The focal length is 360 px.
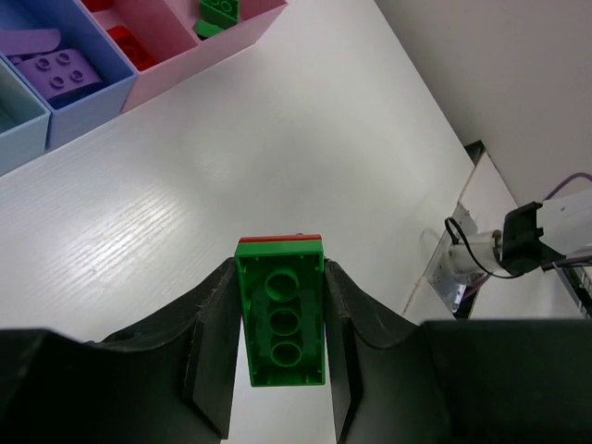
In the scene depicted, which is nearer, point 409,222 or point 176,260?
point 176,260

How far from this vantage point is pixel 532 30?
62.6cm

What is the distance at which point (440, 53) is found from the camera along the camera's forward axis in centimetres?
72.3

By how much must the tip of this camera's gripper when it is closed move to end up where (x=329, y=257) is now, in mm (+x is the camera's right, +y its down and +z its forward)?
(46, 27, 317)

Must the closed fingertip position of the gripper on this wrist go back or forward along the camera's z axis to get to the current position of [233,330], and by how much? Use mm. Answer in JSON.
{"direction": "back", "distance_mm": 29}

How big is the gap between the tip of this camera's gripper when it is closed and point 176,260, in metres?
0.229

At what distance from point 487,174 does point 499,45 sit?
0.836ft

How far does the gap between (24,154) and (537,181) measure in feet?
2.884

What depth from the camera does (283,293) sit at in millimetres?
135

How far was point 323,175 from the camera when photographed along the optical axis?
1.618 ft

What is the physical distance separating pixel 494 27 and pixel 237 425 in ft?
2.467

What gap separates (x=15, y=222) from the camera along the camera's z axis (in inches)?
11.03

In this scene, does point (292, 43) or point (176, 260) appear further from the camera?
point (292, 43)

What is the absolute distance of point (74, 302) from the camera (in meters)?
0.291

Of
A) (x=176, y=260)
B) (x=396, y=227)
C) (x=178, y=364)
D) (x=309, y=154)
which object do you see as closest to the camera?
(x=178, y=364)

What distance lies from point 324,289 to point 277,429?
0.304 metres

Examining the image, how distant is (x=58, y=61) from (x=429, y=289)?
0.543 m

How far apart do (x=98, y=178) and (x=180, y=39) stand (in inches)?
5.93

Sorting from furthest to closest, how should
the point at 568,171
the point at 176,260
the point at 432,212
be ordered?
the point at 568,171
the point at 432,212
the point at 176,260

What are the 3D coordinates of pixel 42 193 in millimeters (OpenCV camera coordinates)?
(-212, -24, 295)

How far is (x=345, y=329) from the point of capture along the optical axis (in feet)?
0.261

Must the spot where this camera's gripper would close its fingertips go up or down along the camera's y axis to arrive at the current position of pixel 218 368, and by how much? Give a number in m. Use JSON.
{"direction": "down", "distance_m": 0.021}

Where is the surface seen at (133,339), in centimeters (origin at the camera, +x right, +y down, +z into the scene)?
(-3.2, 2.3, 7.1)

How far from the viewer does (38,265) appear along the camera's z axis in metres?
0.283

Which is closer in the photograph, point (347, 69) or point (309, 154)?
point (309, 154)

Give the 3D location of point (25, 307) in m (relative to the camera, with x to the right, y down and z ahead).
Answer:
(-0.208, 0.065, 0.272)

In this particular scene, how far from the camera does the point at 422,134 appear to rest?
672 millimetres
